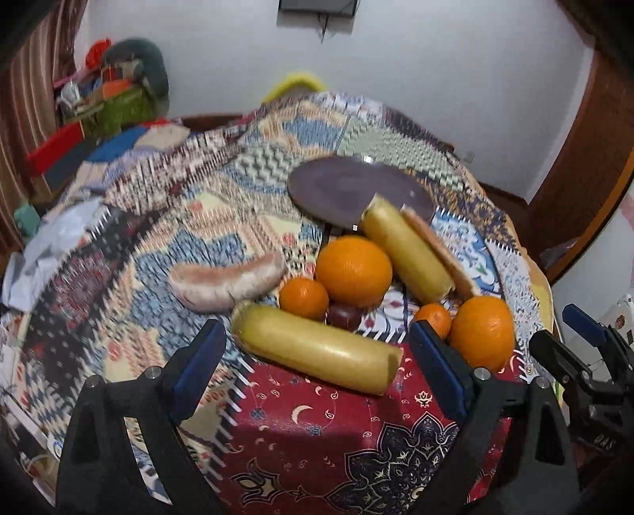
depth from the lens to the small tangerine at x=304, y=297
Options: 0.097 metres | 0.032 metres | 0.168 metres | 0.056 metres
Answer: 0.168 metres
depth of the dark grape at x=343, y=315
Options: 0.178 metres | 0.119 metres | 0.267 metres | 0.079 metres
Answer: 0.178 metres
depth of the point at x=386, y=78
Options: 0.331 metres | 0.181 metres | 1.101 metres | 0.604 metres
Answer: 1.101 metres
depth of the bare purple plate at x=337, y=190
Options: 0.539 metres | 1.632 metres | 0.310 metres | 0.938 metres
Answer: 0.310 metres
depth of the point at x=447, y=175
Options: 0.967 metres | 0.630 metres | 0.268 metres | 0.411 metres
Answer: 0.411 metres
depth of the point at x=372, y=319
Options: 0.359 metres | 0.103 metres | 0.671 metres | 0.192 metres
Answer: 0.192 metres
